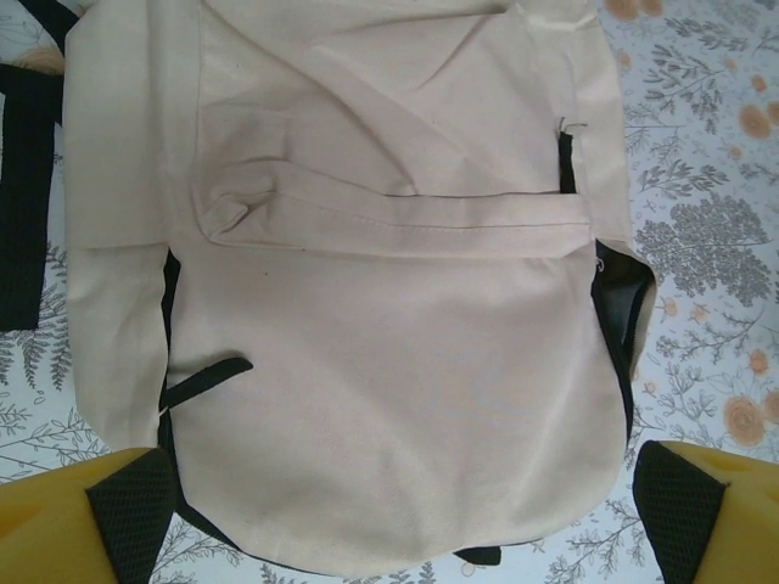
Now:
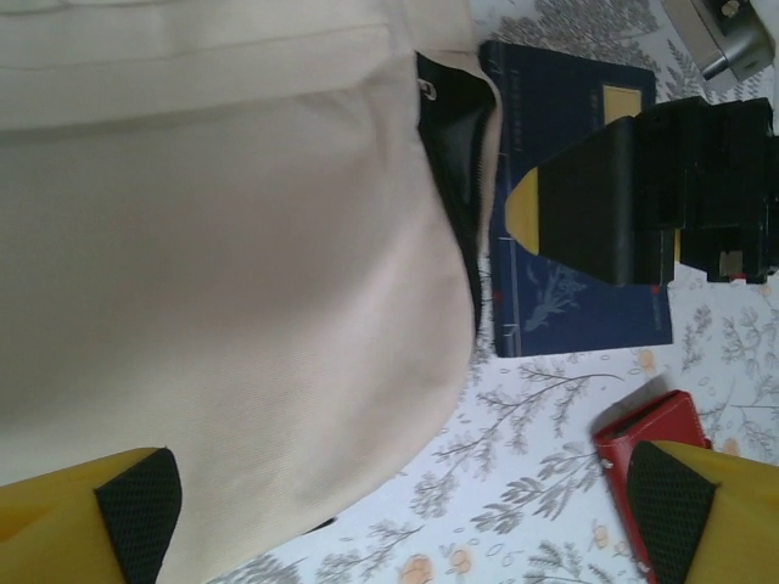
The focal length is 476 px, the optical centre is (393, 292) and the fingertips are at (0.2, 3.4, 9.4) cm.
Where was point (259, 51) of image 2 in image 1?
[515, 231]
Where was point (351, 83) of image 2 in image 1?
[559, 255]
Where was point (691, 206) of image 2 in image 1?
out of view
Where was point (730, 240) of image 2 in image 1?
out of view
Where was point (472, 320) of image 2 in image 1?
[626, 429]
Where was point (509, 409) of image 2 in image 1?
[631, 521]
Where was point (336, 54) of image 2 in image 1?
[554, 237]
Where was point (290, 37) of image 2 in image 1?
[531, 224]
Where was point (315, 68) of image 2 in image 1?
[541, 244]
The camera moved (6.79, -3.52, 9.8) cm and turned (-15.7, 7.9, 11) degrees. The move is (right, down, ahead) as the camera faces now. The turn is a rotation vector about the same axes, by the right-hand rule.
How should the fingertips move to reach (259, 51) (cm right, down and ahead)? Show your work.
Same point in image 1: (515, 231)
Lens distortion: small
Corrected for the turn = (515, 231) rotated by (15.7, -7.9, -11) degrees = (427, 76)
Disparity in x = 427 - 259 = 168 px
Pixels from centre = 427 - 393 = 34 px
Depth = (focal length × move right - pixels from centre × move ahead) / disparity = (476 × 6.79 - 34 × 9.8) / 168 = (3232.04 - 333.2) / 168 = 2898.84 / 168 = 17.3 cm
Right of the camera = (x - centre x) × depth / focal length = (259 - 393) × 17.3 / 476 = -4.9 cm
Down from the camera = (y - centre y) × depth / focal length = (51 - 292) × 17.3 / 476 = -8.8 cm
Offset = (right, down, depth) - fingertips = (-4.9, -8.8, 17.3) - (0.2, 3.4, 9.4) = (-5.1, -12.2, 7.9) cm
Is that point where the fingertips would close? no
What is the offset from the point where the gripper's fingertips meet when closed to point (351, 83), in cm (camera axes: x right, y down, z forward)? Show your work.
Same point in image 1: (559, 255)
Lens distortion: small
Corrected for the turn = (559, 255) rotated by (15.7, -7.9, -11) degrees = (474, 95)
Disparity in x = 474 - 351 = 123 px
Pixels from centre = 474 - 393 = 81 px
Depth = (focal length × move right - pixels from centre × move ahead) / disparity = (476 × 6.79 - 81 × 9.8) / 123 = (3232.04 - 793.8) / 123 = 2438.24 / 123 = 19.8 cm
Right of the camera = (x - centre x) × depth / focal length = (351 - 393) × 19.8 / 476 = -1.7 cm
Down from the camera = (y - centre y) × depth / focal length = (83 - 292) × 19.8 / 476 = -8.7 cm
Offset = (right, down, depth) - fingertips = (-1.7, -8.7, 19.8) - (0.2, 3.4, 9.4) = (-1.9, -12.1, 10.4) cm
Is that point where the fingertips would close? no
